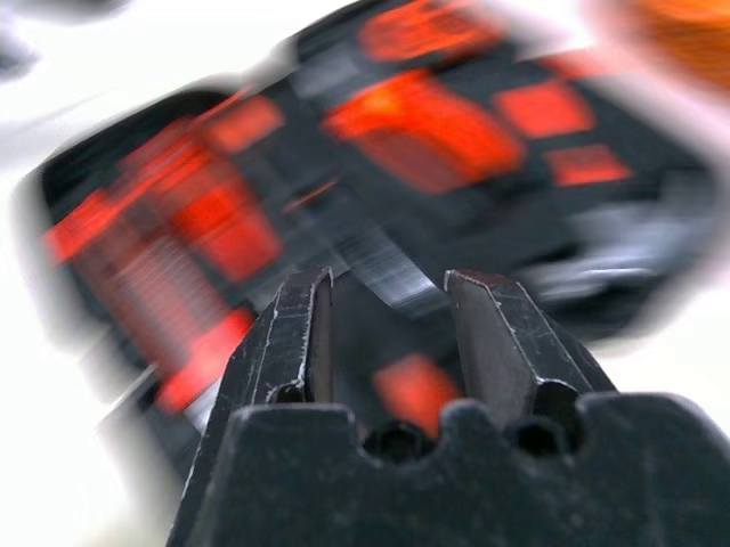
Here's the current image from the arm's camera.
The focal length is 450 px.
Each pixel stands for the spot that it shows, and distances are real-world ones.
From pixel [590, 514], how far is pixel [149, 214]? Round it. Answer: 0.20 m
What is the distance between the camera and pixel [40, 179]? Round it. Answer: 0.22 m
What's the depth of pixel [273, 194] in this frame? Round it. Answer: 0.21 m
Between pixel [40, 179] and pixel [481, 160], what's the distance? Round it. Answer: 0.21 m
